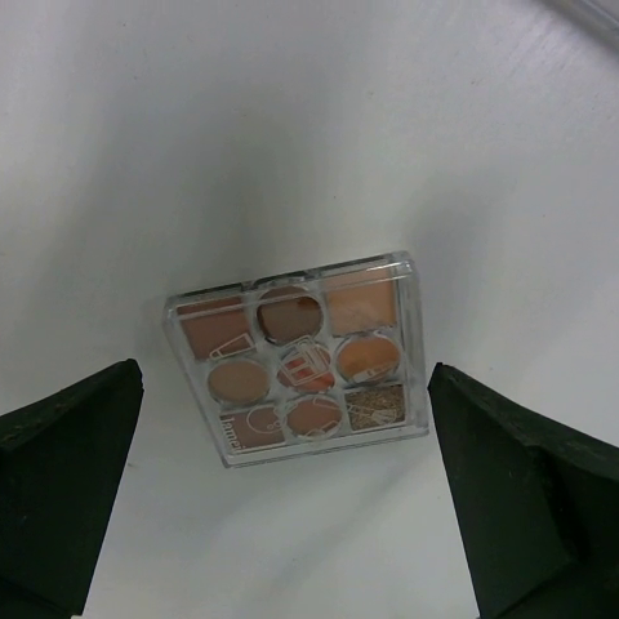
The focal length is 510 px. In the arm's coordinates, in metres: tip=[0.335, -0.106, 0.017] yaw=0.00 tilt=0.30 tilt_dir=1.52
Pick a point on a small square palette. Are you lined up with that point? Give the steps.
Small square palette: pixel (297, 357)
Spot straight below the gripper: (285, 361)
Offset right in the image ~ 0.004 m
Offset up in the image ~ 0.000 m
Image right, in the arm's axes = (cos(yaw), sin(yaw)) = (cos(0.00), sin(0.00)) = (1.000, 0.000)
Image up, in the arm's axes = (-sin(yaw), cos(yaw)) = (0.000, 1.000)
Move = offset right * image right + offset up * image up = 0.004 * (1.000, 0.000) + 0.000 * (0.000, 1.000) = (0.004, 0.000) m
New position = tip + move = (0.335, -0.106) + (0.004, 0.000) = (0.339, -0.106) m
Distance to move = sqrt(0.004**2 + 0.000**2) = 0.004 m
Lined up (within 0.02 m)? 0.004 < 0.02, so yes
